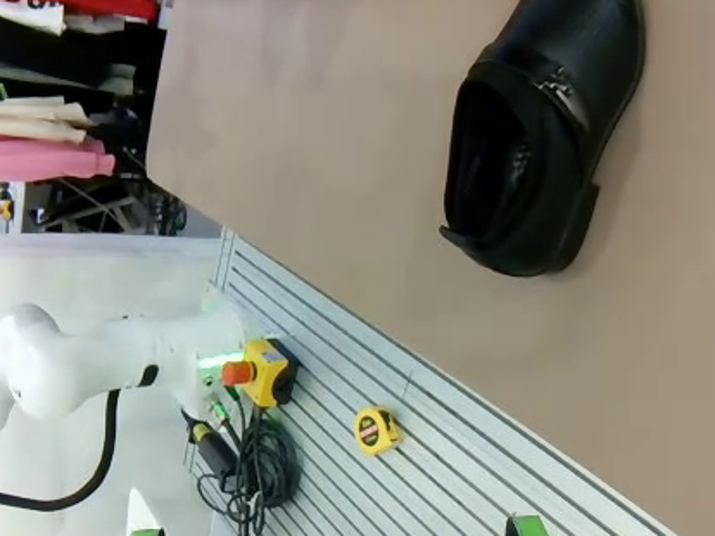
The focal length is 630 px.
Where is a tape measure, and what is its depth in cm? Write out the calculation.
Position in the image: (377, 431)
Endpoints: (368, 408), (386, 451)
Apparent size = sqrt((386 - 368)^2 + (451 - 408)^2) = 47 px
True size: about 5.9 cm
Distance from the camera = focal length * true size / apparent size = 630 * 5.9 / 47 = 79.1 cm
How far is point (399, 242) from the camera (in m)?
0.56
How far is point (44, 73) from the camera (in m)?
1.56
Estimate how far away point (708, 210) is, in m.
0.33
